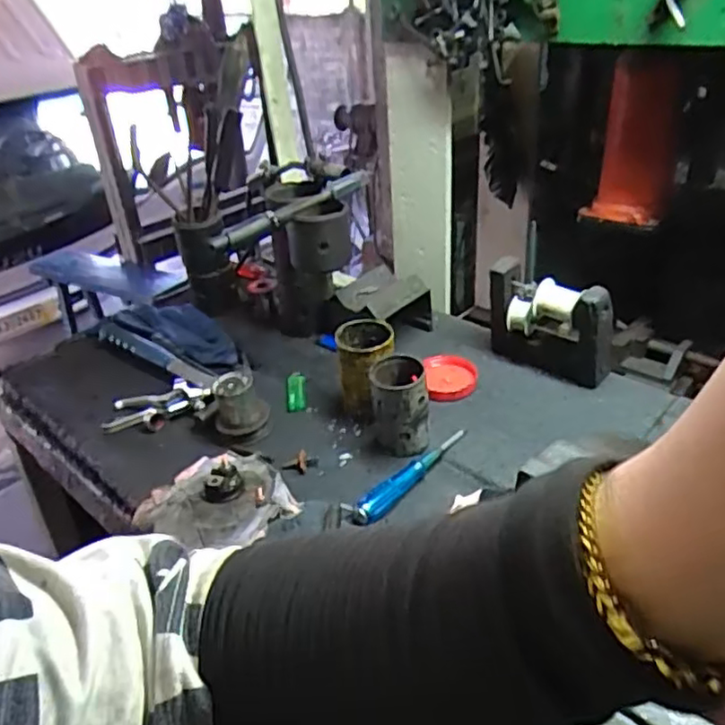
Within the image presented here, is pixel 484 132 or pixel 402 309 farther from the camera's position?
pixel 484 132

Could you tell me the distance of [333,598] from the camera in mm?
205

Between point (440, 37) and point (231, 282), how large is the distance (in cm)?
53.1

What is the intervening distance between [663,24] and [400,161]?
1.778 ft

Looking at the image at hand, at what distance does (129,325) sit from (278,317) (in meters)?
0.26

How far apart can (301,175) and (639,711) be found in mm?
917

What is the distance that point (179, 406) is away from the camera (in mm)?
926

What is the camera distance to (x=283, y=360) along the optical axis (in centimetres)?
104.3

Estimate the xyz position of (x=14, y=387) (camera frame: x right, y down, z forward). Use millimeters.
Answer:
(-559, 40, 1048)

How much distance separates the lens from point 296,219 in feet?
2.95

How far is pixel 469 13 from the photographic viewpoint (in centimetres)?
90.5

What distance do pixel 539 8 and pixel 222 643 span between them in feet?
2.88

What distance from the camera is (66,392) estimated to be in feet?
3.43

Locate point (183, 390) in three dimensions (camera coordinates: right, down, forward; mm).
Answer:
(-256, 40, 933)

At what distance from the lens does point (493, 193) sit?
4.549 ft

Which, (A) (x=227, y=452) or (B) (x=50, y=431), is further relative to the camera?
(B) (x=50, y=431)

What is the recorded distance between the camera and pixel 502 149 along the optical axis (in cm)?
127.7

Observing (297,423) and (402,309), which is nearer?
(297,423)

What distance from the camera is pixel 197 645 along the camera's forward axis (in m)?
0.24

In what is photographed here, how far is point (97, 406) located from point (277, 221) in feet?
1.35

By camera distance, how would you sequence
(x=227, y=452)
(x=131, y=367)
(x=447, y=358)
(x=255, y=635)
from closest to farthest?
(x=255, y=635), (x=227, y=452), (x=447, y=358), (x=131, y=367)

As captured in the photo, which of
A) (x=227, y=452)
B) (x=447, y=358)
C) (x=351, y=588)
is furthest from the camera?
(x=447, y=358)

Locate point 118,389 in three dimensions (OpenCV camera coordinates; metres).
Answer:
(-0.391, 0.044, 1.046)
